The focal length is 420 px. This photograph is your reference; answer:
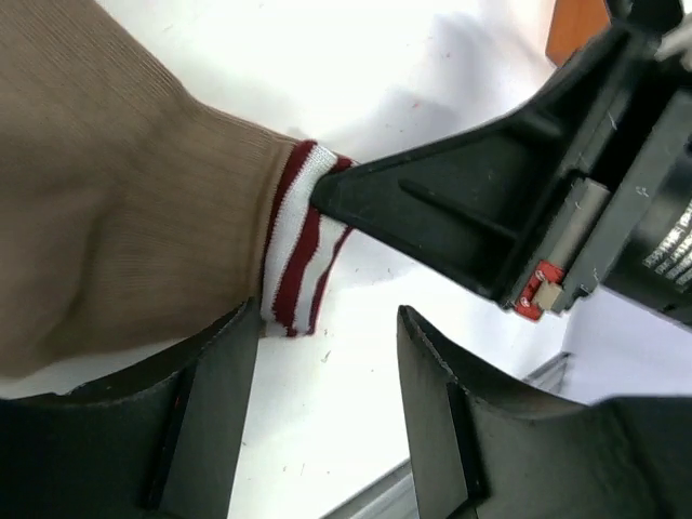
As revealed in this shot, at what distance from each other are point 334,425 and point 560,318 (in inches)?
17.87

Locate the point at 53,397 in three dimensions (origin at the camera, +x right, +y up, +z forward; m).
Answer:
(-0.046, -0.022, 0.067)

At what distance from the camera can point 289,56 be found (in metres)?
0.166

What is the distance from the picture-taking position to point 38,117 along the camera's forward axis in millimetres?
110

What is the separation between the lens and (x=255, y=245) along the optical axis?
16.5 cm

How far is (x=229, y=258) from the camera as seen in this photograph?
0.526 ft

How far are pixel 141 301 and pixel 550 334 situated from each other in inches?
21.60

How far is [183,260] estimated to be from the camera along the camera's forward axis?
149 mm

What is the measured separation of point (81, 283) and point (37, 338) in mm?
19

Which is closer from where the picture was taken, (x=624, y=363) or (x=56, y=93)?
(x=56, y=93)

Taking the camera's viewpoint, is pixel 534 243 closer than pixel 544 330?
Yes

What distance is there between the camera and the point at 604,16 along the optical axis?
12.47 inches

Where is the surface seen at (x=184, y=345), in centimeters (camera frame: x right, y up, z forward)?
(-3.9, -2.0, 10.1)

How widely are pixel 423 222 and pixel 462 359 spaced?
0.255ft

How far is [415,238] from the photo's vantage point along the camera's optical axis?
0.164 metres

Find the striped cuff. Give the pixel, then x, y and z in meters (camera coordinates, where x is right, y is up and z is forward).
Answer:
(296,238), at (-0.019, 0.010, 0.170)

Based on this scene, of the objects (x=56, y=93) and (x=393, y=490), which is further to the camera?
(x=393, y=490)

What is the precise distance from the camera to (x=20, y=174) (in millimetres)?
109
